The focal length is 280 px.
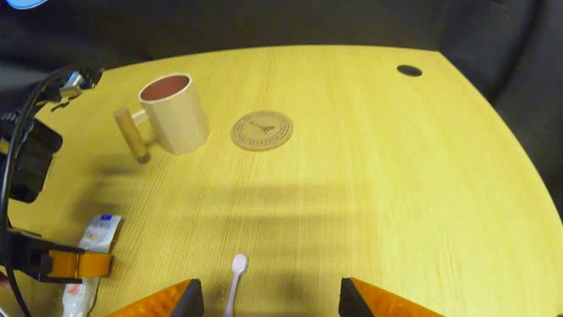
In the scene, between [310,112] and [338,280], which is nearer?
[338,280]

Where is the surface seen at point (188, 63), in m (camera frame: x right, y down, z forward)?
(-0.220, -0.262, 0.599)

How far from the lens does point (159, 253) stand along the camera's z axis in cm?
25.7

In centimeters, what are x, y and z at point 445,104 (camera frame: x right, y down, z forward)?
(29.3, -11.0, 41.9)

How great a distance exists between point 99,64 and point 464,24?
997 mm

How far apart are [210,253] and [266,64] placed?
46.1 cm

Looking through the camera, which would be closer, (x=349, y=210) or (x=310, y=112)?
(x=349, y=210)

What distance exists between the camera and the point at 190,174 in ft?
1.128

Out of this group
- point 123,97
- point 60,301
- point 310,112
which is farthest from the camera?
point 123,97

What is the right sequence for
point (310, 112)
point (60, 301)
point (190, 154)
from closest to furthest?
point (60, 301), point (190, 154), point (310, 112)

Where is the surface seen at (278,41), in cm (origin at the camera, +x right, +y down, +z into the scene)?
(-0.3, -32.0, 60.9)

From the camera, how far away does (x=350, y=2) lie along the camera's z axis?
50.4 centimetres

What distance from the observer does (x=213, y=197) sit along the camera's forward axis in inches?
12.32

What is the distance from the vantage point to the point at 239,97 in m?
0.470

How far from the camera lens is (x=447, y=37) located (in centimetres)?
54.6

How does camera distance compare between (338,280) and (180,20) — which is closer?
(338,280)

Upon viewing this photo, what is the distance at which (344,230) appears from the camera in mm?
266

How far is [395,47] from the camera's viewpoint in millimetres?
603

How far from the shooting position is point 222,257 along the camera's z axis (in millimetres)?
253

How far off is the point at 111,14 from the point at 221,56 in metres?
0.313

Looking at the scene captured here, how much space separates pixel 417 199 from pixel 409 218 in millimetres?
31

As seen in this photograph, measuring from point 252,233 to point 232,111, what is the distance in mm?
249

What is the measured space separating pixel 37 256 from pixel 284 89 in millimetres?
454
